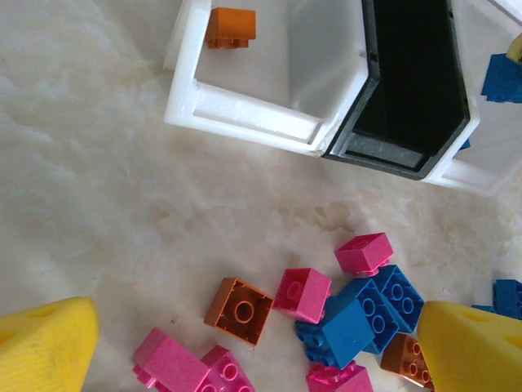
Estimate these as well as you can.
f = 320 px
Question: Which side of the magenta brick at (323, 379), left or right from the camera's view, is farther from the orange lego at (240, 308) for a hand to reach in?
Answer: right

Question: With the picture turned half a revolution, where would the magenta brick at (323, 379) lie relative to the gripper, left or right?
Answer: left

